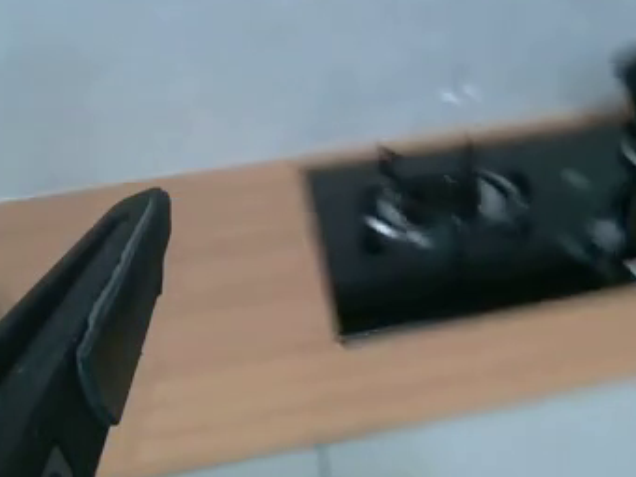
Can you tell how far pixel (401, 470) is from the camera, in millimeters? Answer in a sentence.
The camera is separated from pixel (401, 470) by 510mm.
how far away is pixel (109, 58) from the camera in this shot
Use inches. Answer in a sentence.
Looking through the camera, pixel (109, 58) is about 35.5in away.
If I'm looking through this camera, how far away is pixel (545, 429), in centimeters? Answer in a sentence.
The camera is separated from pixel (545, 429) by 51.3cm.
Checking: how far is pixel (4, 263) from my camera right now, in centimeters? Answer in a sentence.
From where the picture was taken, pixel (4, 263) is about 74.1cm away.
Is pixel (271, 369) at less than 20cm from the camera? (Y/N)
N.
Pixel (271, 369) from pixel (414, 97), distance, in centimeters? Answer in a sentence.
In the real scene, pixel (271, 369) and pixel (414, 97) are separated by 60.4cm, point to point.
